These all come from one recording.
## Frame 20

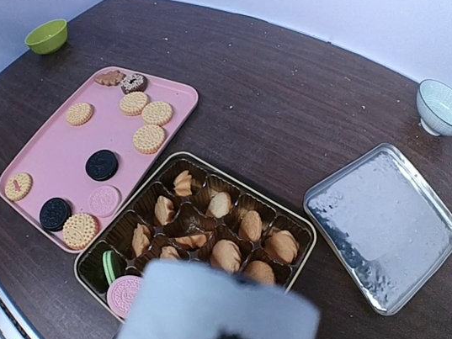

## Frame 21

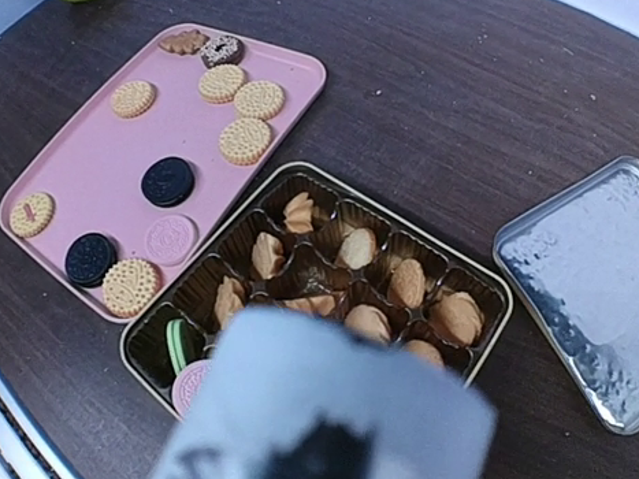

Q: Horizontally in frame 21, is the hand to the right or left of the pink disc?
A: right
